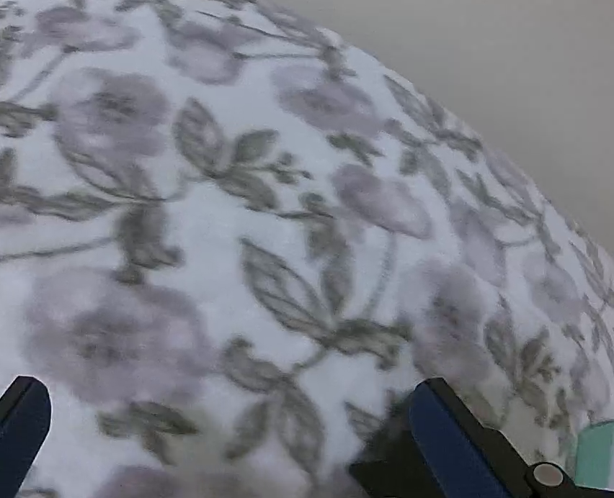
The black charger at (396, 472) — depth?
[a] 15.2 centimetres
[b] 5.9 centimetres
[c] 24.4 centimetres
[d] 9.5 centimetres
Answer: [a]
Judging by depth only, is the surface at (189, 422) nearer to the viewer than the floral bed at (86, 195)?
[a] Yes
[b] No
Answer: [a]
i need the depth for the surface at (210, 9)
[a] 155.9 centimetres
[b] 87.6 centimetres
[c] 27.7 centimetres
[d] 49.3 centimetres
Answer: [c]
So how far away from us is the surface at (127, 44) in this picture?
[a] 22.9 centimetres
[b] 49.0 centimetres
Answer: [a]
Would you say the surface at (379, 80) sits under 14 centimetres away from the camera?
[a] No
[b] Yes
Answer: [a]
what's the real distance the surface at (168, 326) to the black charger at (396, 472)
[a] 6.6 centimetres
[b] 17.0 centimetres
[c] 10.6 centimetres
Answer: [c]
